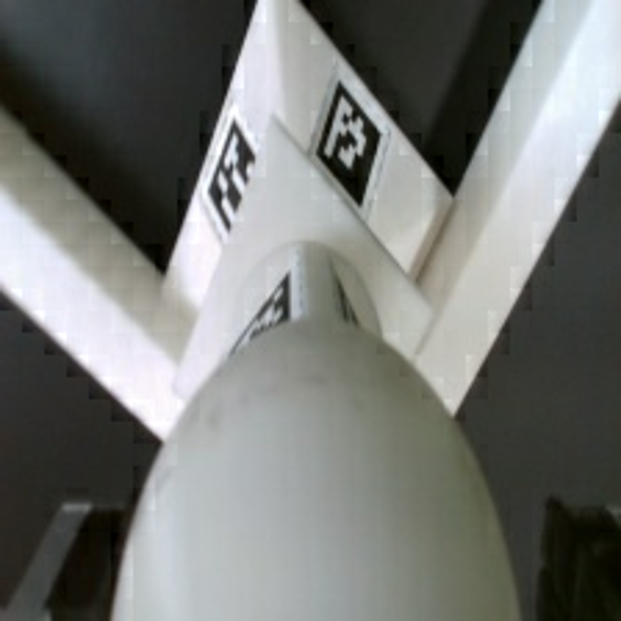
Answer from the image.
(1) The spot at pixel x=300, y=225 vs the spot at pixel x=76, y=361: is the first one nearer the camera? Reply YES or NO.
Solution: YES
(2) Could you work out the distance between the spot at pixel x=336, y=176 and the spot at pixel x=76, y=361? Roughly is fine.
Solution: around 13 centimetres
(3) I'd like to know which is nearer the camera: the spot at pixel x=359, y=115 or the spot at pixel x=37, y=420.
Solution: the spot at pixel x=359, y=115
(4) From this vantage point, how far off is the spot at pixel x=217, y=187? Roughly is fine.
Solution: around 17 centimetres
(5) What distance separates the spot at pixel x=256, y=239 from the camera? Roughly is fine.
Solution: around 12 centimetres
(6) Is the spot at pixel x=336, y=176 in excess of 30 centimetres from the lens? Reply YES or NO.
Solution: NO
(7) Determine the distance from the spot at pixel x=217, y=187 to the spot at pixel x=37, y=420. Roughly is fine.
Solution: around 11 centimetres
